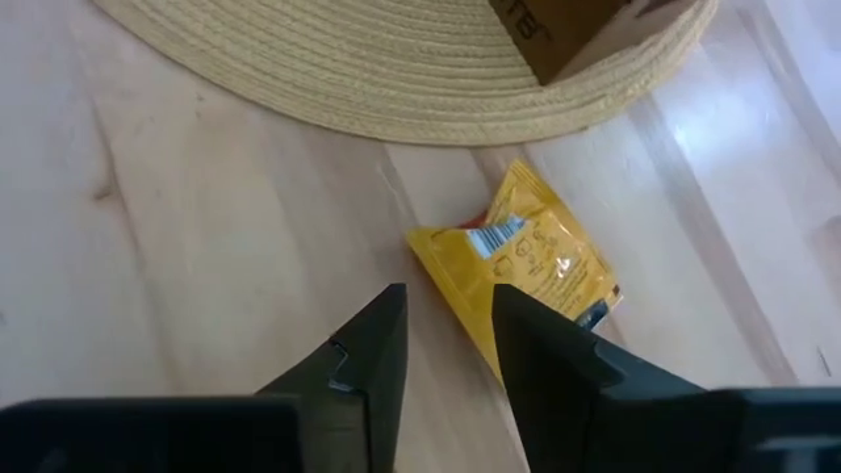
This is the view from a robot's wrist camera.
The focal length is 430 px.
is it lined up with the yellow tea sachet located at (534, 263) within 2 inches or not yep
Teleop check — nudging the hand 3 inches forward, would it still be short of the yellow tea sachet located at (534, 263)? nope
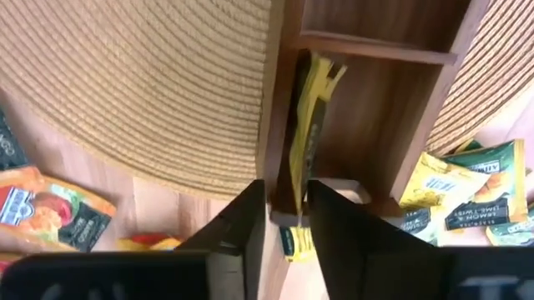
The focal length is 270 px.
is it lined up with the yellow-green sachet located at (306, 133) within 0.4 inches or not nope
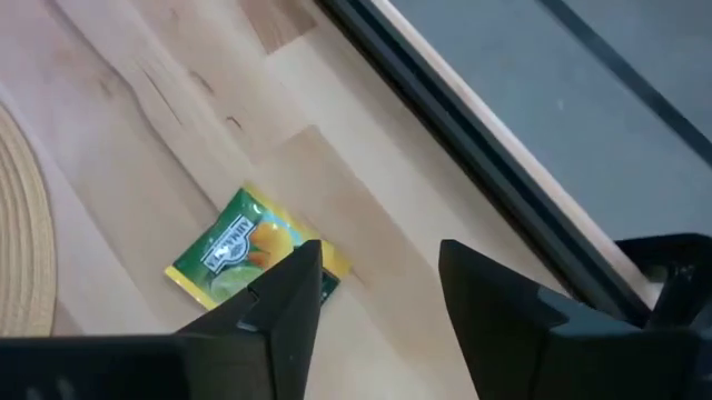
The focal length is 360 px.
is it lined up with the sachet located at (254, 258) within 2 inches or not nope
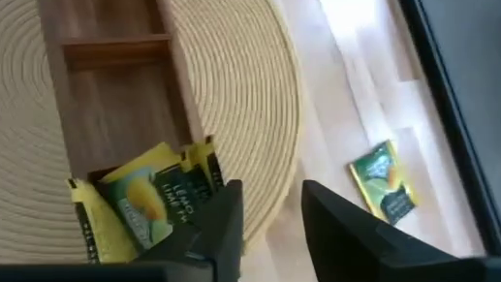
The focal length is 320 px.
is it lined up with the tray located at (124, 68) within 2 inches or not nope
